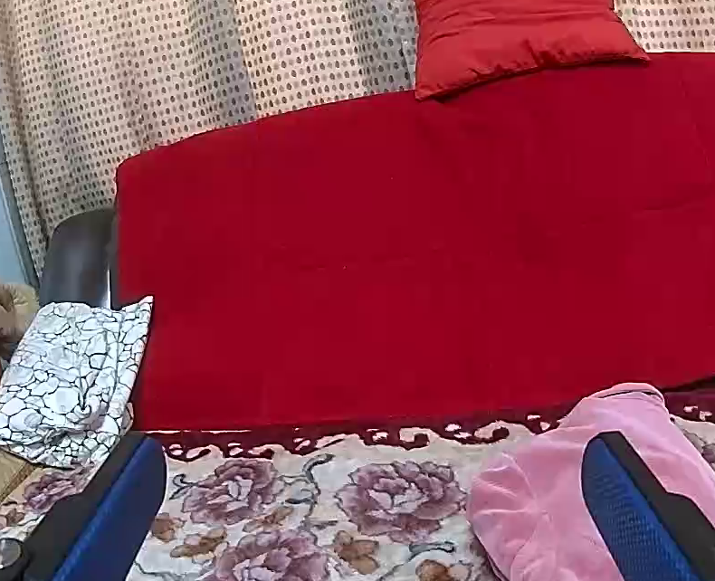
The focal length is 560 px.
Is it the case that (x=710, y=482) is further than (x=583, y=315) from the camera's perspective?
No

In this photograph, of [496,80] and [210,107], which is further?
[210,107]

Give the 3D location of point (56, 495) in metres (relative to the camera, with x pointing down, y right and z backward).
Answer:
(0.308, -0.453, -0.705)

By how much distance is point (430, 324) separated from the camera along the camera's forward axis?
81.8 centimetres

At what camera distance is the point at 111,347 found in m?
0.93

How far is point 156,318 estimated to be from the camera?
977 millimetres

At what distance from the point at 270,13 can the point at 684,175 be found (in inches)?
34.59

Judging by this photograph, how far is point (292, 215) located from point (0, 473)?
0.67 meters

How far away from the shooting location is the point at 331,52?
110.0 centimetres

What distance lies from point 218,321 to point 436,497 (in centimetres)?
50.3

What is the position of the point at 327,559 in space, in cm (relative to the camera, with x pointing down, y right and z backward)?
(26.8, -3.1, -50.6)

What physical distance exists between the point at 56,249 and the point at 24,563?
1372 millimetres

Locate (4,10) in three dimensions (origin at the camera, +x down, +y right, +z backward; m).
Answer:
(-0.746, -0.952, -1.127)

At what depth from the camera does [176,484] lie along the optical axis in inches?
27.85

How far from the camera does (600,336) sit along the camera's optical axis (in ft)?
2.40

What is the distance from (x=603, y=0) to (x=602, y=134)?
34.6 cm

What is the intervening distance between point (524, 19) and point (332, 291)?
0.59 meters

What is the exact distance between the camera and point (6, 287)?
1.02 m

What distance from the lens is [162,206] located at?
1.02 meters

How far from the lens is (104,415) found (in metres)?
0.83

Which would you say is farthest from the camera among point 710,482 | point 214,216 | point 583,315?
point 214,216

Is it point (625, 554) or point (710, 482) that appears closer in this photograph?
point (625, 554)

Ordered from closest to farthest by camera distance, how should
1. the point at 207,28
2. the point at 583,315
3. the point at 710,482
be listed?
the point at 710,482
the point at 583,315
the point at 207,28
